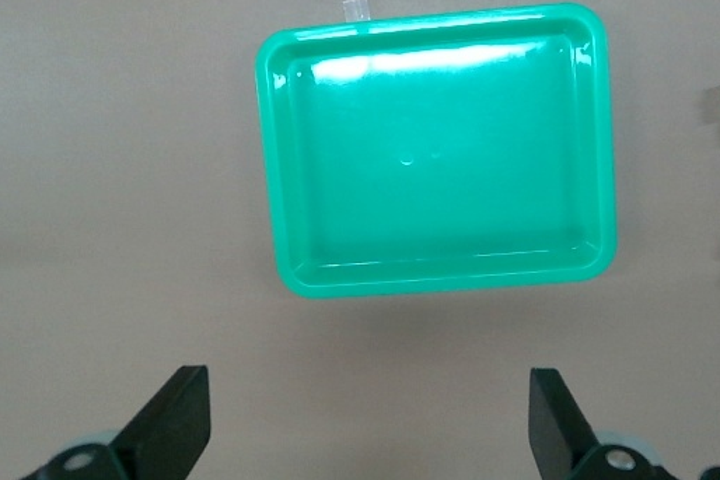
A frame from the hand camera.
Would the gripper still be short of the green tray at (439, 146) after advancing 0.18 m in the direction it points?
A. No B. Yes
B. Yes
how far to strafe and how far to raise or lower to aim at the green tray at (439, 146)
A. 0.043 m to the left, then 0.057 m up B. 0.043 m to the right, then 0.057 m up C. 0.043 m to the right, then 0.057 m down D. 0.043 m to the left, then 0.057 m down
B. 0.043 m to the right, then 0.057 m up
